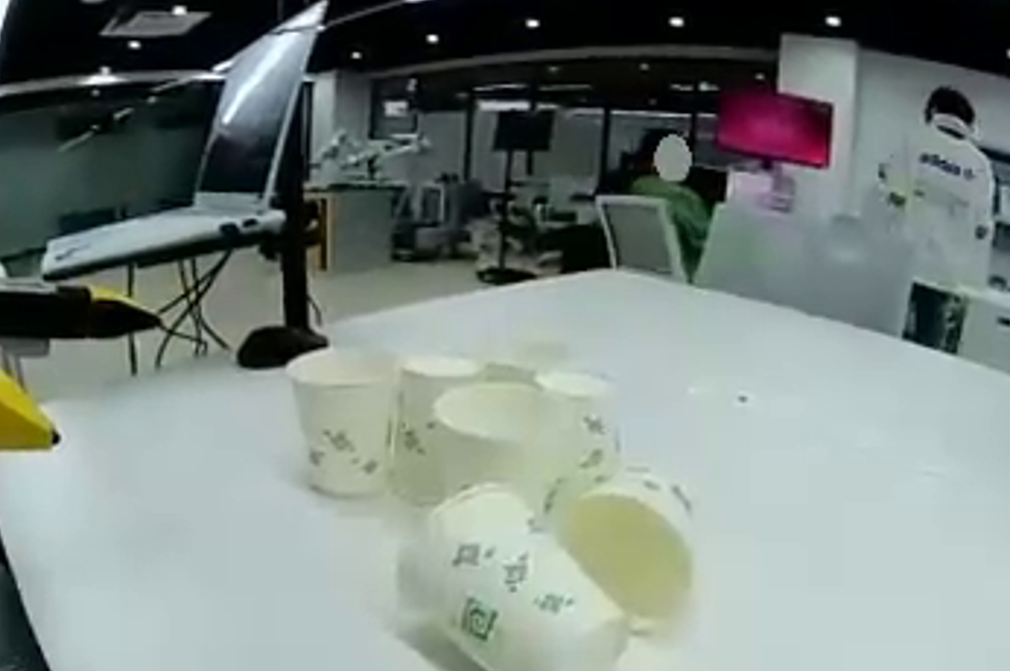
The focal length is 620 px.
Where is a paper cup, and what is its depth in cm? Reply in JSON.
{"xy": [345, 386], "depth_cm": 35.1}
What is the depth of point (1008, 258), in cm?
350.7
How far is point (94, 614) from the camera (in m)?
0.257
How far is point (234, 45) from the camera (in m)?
4.860
